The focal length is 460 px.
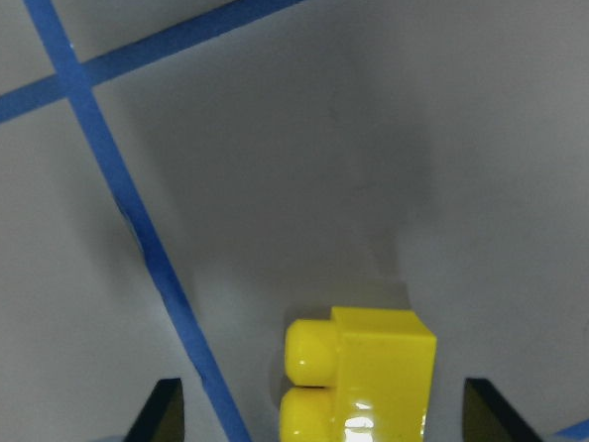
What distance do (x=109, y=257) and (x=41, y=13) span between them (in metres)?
0.095

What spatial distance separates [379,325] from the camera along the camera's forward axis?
176 millimetres

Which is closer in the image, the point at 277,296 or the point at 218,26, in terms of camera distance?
the point at 218,26

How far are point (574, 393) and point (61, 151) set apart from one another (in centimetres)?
24.5

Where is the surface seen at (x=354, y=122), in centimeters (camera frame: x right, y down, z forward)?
(2.4, -3.9, 18.1)

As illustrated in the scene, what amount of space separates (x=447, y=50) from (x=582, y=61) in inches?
2.21

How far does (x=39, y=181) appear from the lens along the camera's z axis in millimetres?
177

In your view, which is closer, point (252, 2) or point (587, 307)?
point (252, 2)

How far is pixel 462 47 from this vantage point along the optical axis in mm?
178

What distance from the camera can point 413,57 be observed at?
0.581 ft

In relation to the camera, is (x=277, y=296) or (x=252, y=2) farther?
(x=277, y=296)

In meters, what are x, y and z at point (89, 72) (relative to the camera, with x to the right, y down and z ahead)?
(-0.078, -0.056, 0.173)

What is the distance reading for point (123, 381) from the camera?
195 millimetres

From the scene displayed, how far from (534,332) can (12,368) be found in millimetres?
225

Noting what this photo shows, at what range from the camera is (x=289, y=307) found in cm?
19.6

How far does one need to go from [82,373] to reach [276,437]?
8.9 centimetres

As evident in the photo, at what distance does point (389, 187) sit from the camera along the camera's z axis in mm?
188

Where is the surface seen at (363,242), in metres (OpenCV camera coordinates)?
(0.029, 0.009, 0.193)

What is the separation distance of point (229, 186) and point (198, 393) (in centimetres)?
9.2

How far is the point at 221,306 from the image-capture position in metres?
0.193

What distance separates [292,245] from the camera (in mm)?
191
